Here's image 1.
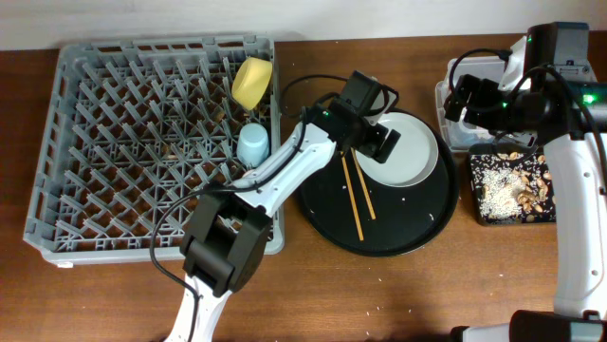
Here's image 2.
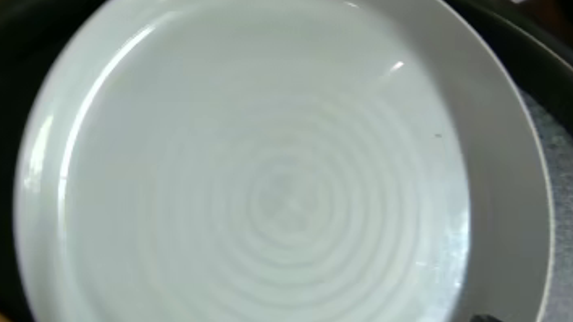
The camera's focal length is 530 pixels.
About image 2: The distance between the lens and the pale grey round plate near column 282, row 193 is 20.0 cm.
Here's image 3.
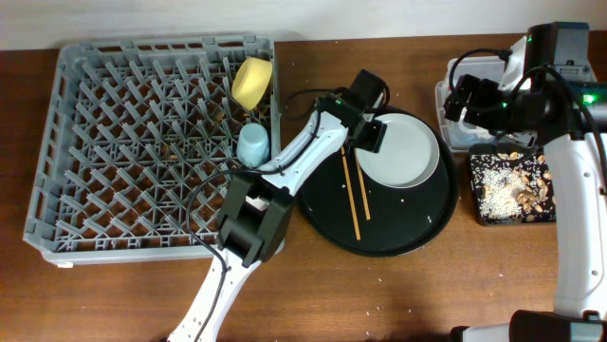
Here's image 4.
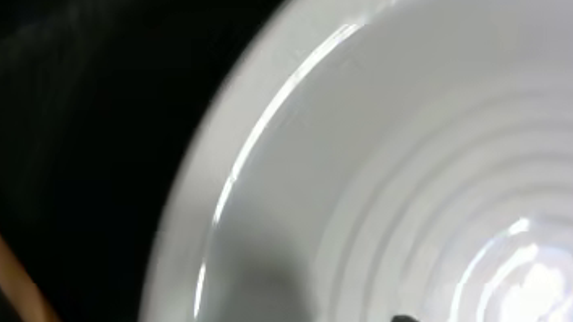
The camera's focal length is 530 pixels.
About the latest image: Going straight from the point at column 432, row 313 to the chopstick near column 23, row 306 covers 8.8 cm.
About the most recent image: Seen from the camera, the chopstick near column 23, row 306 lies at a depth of 9.4 cm.
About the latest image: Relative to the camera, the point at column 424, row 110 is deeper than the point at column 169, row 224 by 2.3 cm.
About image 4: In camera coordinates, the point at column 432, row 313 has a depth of 12.5 cm.
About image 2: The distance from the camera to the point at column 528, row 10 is 25.4 cm.
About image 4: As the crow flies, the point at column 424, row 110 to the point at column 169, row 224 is 6.2 cm.
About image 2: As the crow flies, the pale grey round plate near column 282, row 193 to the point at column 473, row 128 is 8.4 cm.
